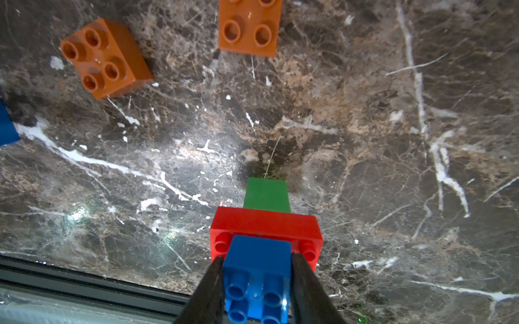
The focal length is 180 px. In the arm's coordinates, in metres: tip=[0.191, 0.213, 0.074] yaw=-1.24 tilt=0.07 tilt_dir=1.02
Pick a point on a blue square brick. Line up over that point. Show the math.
Blue square brick: pixel (256, 263)
Where the gripper would land: (260, 264)
Gap right in the picture ≈ -0.001 m
Gap up in the picture ≈ 0.010 m
Picture right, in the arm's axes = (cos(yaw), sin(yaw)) = (cos(-1.24), sin(-1.24)) = (0.325, -0.946)
Picture up, in the arm's axes = (-sin(yaw), cos(yaw)) = (0.946, 0.325)
Move = gap right × picture right + gap up × picture up = -0.001 × (0.325, -0.946) + 0.010 × (0.946, 0.325) = (0.009, 0.004) m
Goal = tip + move = (0.191, 0.213) + (0.009, 0.004) = (0.200, 0.217) m
Distance to move = √(0.009² + 0.004²) = 0.010 m
Already lined up (within 0.02 m)? 0.010 < 0.02, so yes
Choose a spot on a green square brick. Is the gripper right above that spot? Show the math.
Green square brick: pixel (267, 191)
Where the gripper would land: (260, 264)
Gap right in the picture ≈ 0.003 m
Gap up in the picture ≈ 0.009 m
Picture right, in the arm's axes = (cos(yaw), sin(yaw)) = (cos(-1.24), sin(-1.24)) = (0.325, -0.946)
Picture up, in the arm's axes = (-sin(yaw), cos(yaw)) = (0.946, 0.325)
Move = gap right × picture right + gap up × picture up = 0.003 × (0.325, -0.946) + 0.009 × (0.946, 0.325) = (0.009, 0.000) m
Goal = tip + move = (0.191, 0.213) + (0.009, 0.000) = (0.200, 0.213) m
Distance to move = √(0.009² + 0.000²) = 0.009 m
Lined up (within 0.02 m)? 0.009 < 0.02, so yes
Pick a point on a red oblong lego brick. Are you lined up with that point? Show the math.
Red oblong lego brick: pixel (296, 228)
Where the gripper would land: (260, 264)
Gap right in the picture ≈ 0.021 m
Gap up in the picture ≈ 0.008 m
Picture right, in the arm's axes = (cos(yaw), sin(yaw)) = (cos(-1.24), sin(-1.24)) = (0.325, -0.946)
Picture up, in the arm's axes = (-sin(yaw), cos(yaw)) = (0.946, 0.325)
Move = gap right × picture right + gap up × picture up = 0.021 × (0.325, -0.946) + 0.008 × (0.946, 0.325) = (0.014, -0.017) m
Goal = tip + move = (0.191, 0.213) + (0.014, -0.017) = (0.205, 0.196) m
Distance to move = √(0.014² + (-0.017)²) = 0.022 m
Lined up (within 0.02 m)? 0.022 ≥ 0.02, so no
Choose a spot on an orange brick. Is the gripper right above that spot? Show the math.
Orange brick: pixel (100, 49)
Where the gripper would land: (260, 264)
Gap right in the picture ≈ -0.091 m
Gap up in the picture ≈ 0.097 m
Picture right, in the arm's axes = (cos(yaw), sin(yaw)) = (cos(-1.24), sin(-1.24)) = (0.325, -0.946)
Picture up, in the arm's axes = (-sin(yaw), cos(yaw)) = (0.946, 0.325)
Move = gap right × picture right + gap up × picture up = -0.091 × (0.325, -0.946) + 0.097 × (0.946, 0.325) = (0.062, 0.118) m
Goal = tip + move = (0.191, 0.213) + (0.062, 0.118) = (0.253, 0.331) m
Distance to move = √(0.062² + 0.118²) = 0.133 m
Lined up (within 0.02 m)? 0.133 ≥ 0.02, so no
